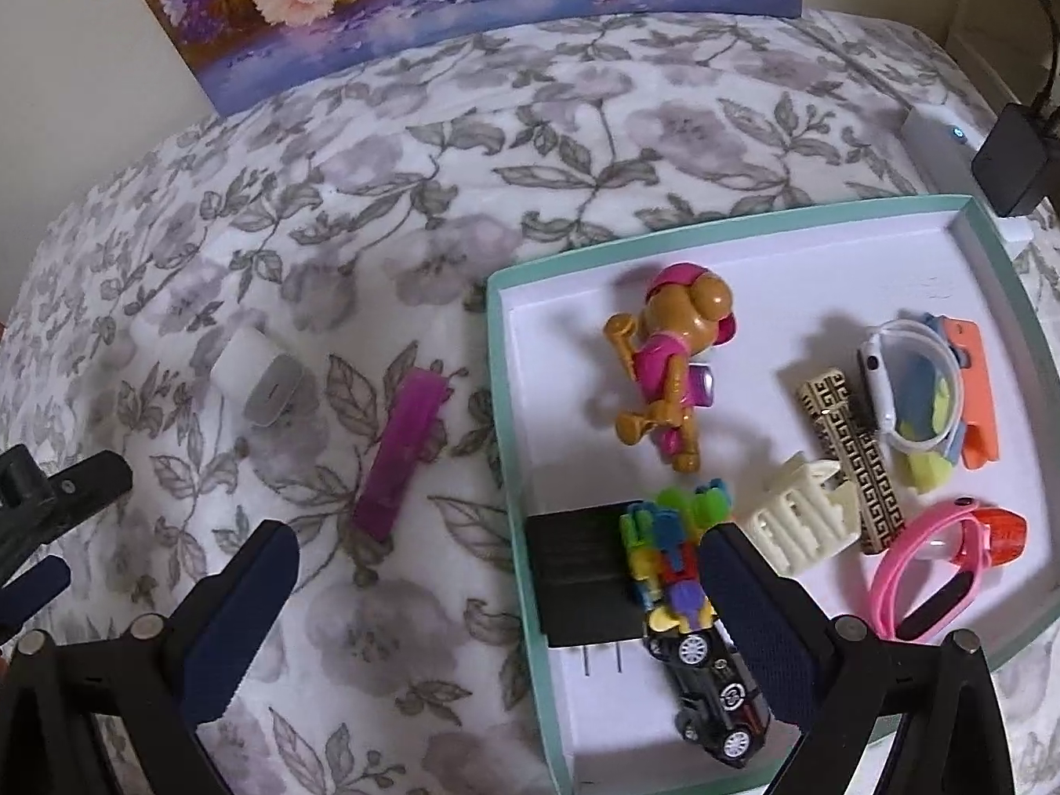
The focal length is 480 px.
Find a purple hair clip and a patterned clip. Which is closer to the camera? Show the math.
Purple hair clip: at (401, 441), depth: about 21.7 cm
Patterned clip: at (851, 458), depth: about 15.4 cm
Comparison: 15.4 < 21.7
Closer: patterned clip
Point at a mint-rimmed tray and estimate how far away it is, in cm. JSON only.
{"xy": [506, 426], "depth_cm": 19.0}
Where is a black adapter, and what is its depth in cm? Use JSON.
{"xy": [582, 571], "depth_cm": 15.7}
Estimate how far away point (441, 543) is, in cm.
20.5
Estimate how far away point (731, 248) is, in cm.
20.5
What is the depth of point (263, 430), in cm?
25.1
